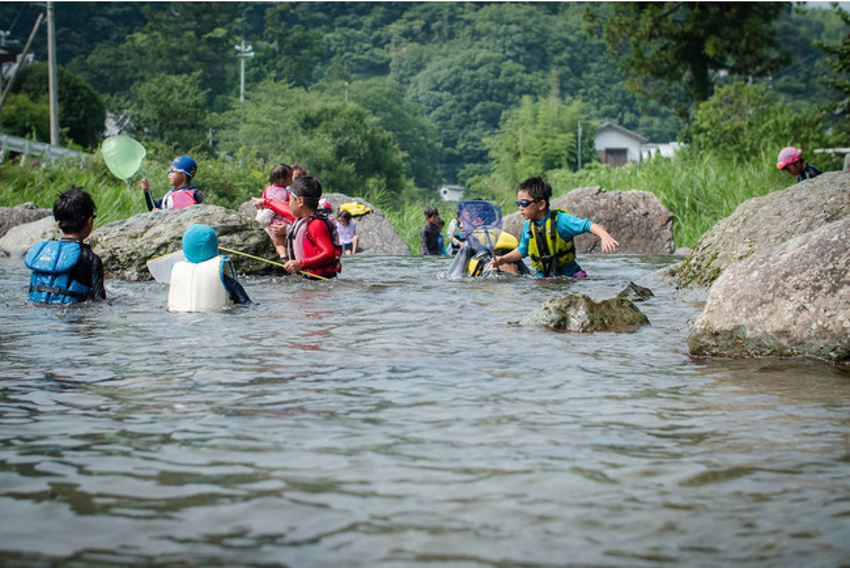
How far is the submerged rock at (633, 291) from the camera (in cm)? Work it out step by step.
Edge pixels: (622, 288), (653, 296)
Actual size: about 32.1 cm
Apparent size = sqrt((653 - 622)^2 + (296 - 288)^2) = 32 px
Focal length: about 960 px
Distance from the camera = focal length * actual size / apparent size = 960 * 32.1 / 32 = 963.0 cm
